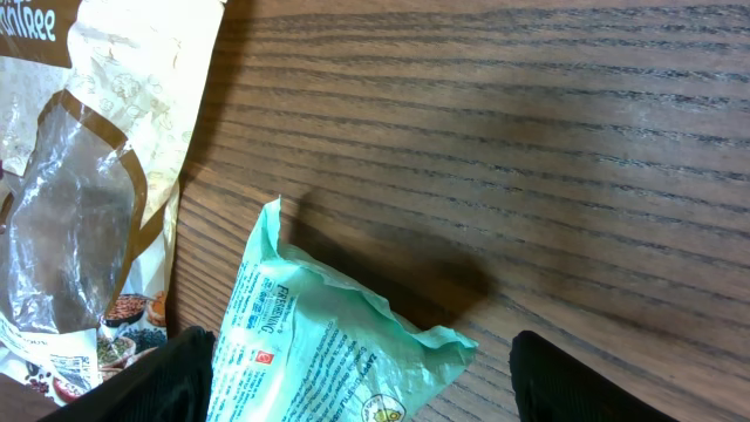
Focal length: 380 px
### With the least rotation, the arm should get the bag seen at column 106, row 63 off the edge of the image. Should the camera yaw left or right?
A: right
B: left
A

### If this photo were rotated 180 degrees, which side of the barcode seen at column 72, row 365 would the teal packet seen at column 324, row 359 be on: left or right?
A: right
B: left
B

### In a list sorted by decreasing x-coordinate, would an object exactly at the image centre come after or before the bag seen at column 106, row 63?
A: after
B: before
B

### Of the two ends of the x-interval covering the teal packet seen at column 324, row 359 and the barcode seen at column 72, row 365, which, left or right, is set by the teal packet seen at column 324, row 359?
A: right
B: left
A

